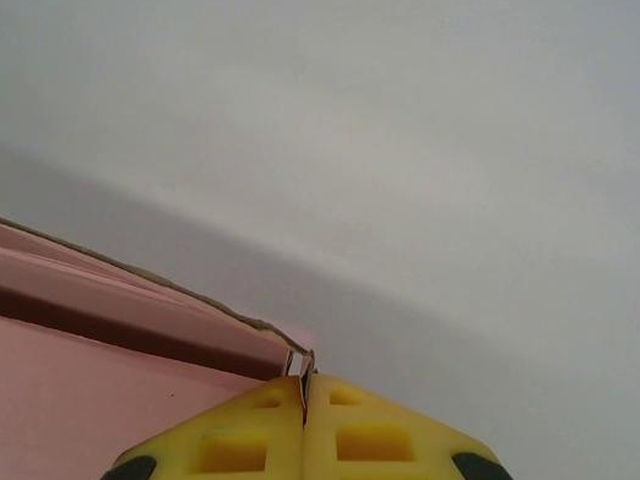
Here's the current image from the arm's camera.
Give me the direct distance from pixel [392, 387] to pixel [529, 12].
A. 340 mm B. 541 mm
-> A
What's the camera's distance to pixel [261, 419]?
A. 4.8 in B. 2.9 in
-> B
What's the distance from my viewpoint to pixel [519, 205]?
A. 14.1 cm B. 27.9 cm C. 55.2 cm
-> B
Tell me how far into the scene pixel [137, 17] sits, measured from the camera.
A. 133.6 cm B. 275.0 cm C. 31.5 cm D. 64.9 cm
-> C
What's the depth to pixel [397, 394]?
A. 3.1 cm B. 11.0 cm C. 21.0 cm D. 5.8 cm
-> C
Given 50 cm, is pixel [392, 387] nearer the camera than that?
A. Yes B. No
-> A
